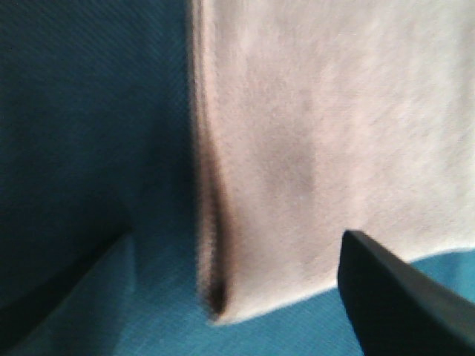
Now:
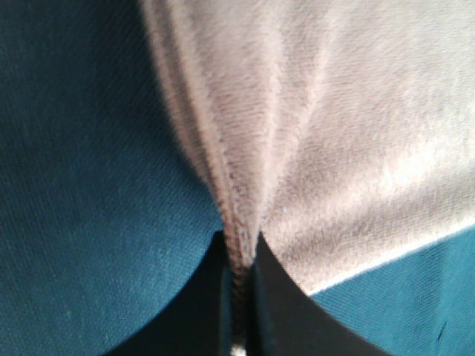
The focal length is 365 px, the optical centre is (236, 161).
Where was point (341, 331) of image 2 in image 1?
on the gripper
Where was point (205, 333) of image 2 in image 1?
on the gripper
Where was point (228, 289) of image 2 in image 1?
on the gripper
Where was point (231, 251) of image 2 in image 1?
on the gripper
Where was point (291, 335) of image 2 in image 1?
on the gripper
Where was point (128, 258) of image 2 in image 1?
out of view
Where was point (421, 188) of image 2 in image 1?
out of view
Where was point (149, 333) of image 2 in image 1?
on the gripper
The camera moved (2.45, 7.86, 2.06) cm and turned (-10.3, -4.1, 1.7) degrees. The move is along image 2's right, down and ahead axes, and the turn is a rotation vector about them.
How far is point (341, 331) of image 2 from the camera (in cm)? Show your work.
Match in image 1: it moves with the camera, so can't triangulate
Depth ≈ 6.6 cm
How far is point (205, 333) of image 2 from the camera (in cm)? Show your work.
Match in image 1: it moves with the camera, so can't triangulate
Depth ≈ 6.5 cm
